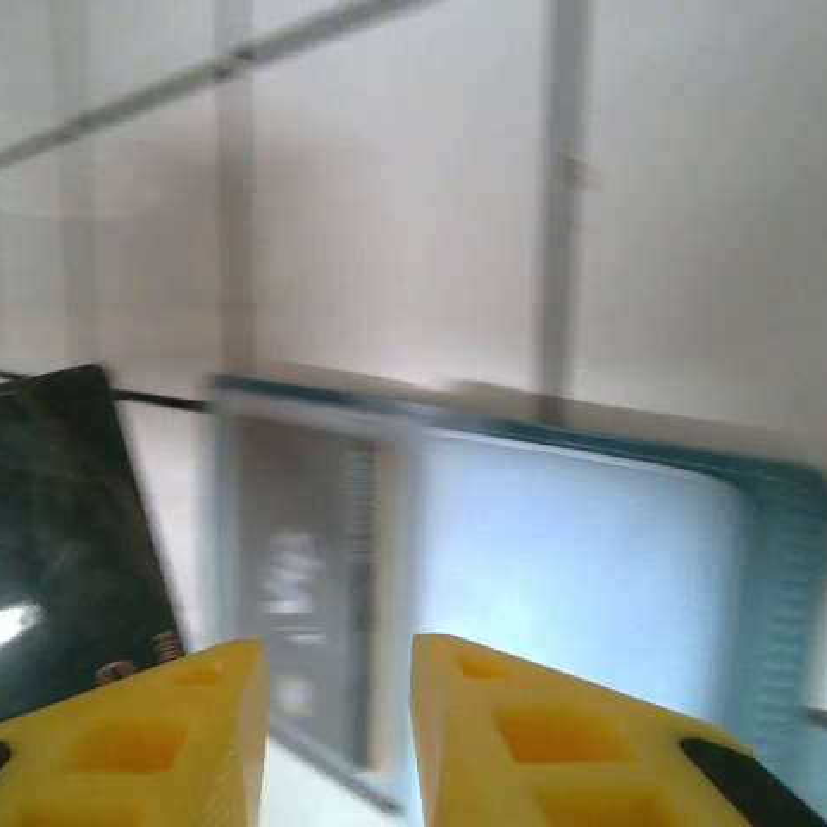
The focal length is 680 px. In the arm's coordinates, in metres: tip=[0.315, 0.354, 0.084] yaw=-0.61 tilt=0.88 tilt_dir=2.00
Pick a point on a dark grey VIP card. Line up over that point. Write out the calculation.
Dark grey VIP card: pixel (304, 478)
Going straight down, the gripper lands at: (544, 583)
Error right in the image ~ -0.064 m
Error up in the image ~ 0.015 m
Image right, in the arm's axes = (cos(yaw), sin(yaw)) = (cos(-0.61), sin(-0.61)) = (0.820, -0.573)
Image up, in the arm's axes = (-sin(yaw), cos(yaw)) = (0.573, 0.820)
Move = error right * image right + error up * image up = -0.064 * (0.820, -0.573) + 0.015 * (0.573, 0.820) = (-0.044, 0.049) m
Target = tip + move = (0.315, 0.354) + (-0.044, 0.049) = (0.271, 0.403) m
Distance to move = sqrt((-0.044)**2 + 0.049**2) = 0.066 m
Lined up already (within 0.02 m)? 0.066 >= 0.02, so no
